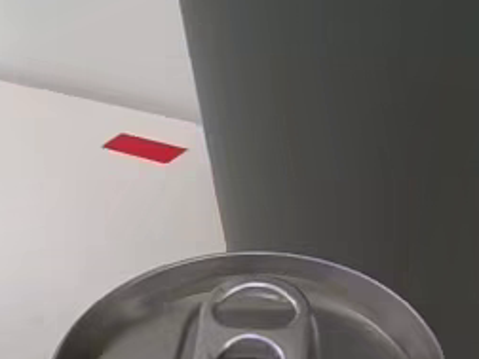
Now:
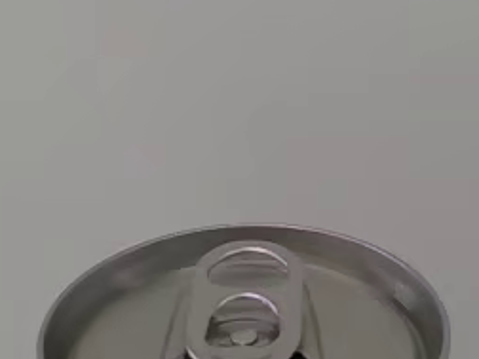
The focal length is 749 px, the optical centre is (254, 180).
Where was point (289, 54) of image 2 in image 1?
out of view
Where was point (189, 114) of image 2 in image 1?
out of view
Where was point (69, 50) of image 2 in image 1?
out of view
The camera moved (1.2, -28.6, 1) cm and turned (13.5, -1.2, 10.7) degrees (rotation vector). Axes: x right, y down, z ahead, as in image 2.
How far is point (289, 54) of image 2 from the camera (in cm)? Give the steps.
In image 1: out of view, so can't triangulate
Depth ≈ 22.6 cm
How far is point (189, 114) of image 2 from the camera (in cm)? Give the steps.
In image 1: out of view, so can't triangulate
Depth ≈ 25.1 cm
